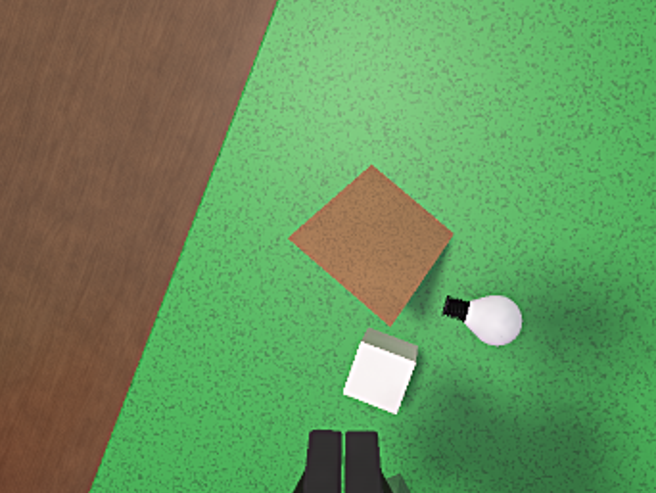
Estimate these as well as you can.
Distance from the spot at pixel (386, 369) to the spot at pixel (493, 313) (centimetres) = 7.1
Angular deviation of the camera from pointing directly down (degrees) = 13
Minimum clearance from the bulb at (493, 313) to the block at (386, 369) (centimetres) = 2.9
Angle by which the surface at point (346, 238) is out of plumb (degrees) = 29
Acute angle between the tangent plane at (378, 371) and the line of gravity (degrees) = 90
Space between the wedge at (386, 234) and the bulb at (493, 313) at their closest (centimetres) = 2.1
